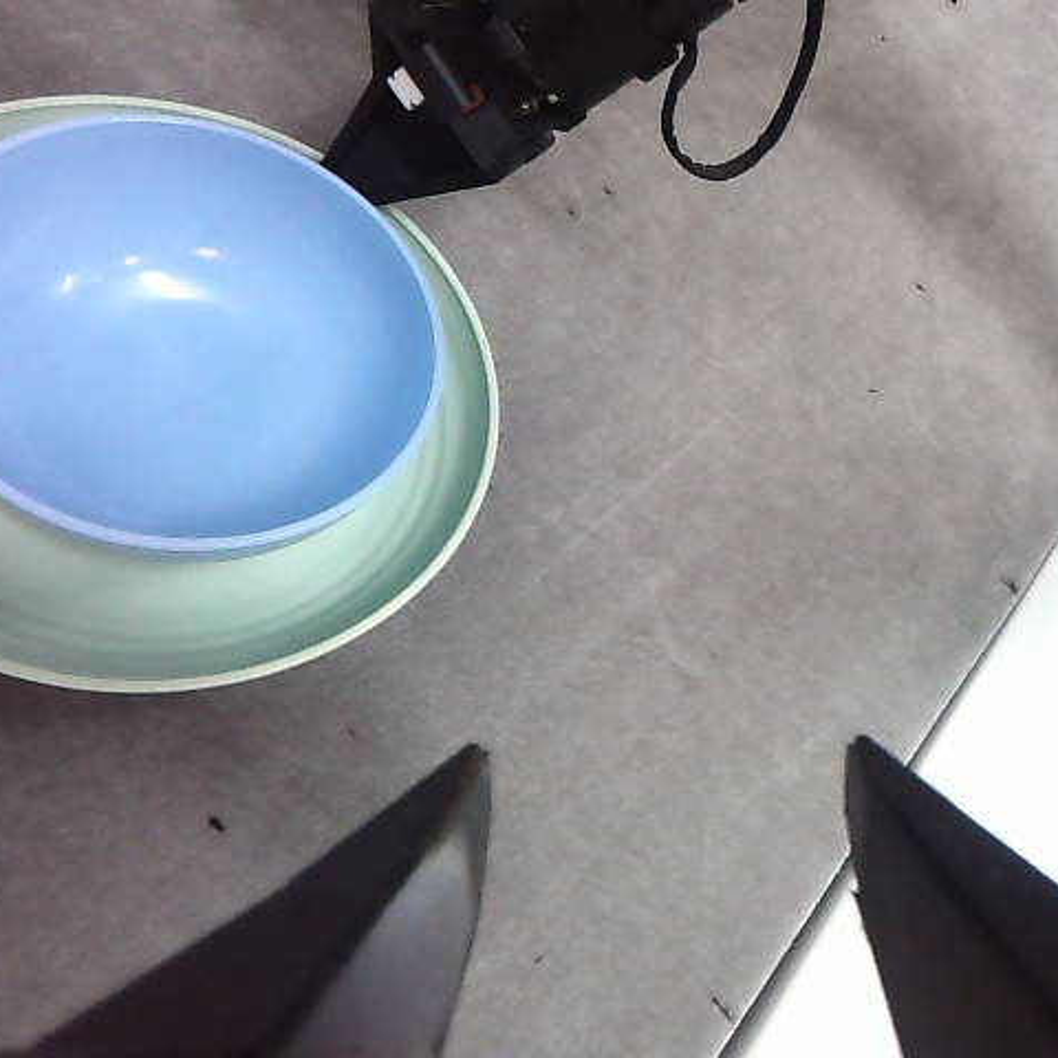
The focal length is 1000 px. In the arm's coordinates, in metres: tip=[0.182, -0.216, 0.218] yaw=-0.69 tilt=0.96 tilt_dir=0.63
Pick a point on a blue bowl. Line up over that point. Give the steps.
Blue bowl: at (173, 331)
Spot straight below the gripper: (439, 991)
Offset right in the picture ~ -0.105 m
Offset up in the picture ~ 0.168 m
Picture right, in the arm's axes = (cos(yaw), sin(yaw)) = (cos(-0.69), sin(-0.69)) = (0.771, -0.637)
Picture up, in the arm's axes = (-sin(yaw), cos(yaw)) = (0.637, 0.771)
Move = offset right * picture right + offset up * picture up = -0.105 * (0.771, -0.637) + 0.168 * (0.637, 0.771) = (0.026, 0.196) m
New position = tip + move = (0.182, -0.216) + (0.026, 0.196) = (0.208, -0.020) m
Distance to move = sqrt(0.026**2 + 0.196**2) = 0.198 m
Lined up to begin with (within 0.02 m)? 0.198 >= 0.02, so no
